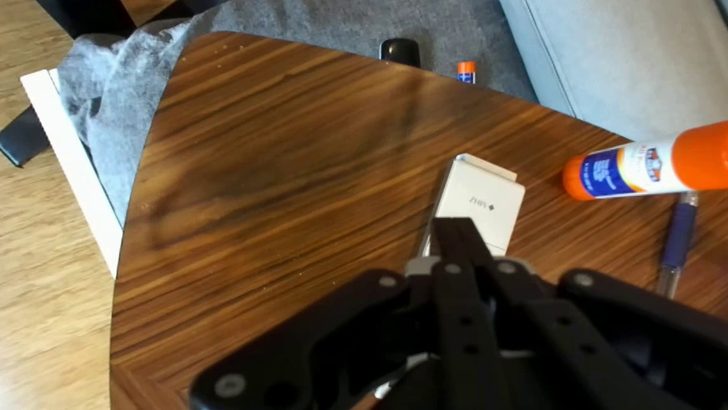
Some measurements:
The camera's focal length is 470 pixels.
Please determine how far apart the white power bank @ column 482, row 204 and the surface at column 463, row 189 are. Report lengths in centimetres. Just the number.
1.3

How far does the surface at column 562, row 98 lie from the point of view of this shot, in centimetres? Just the number.
70.8

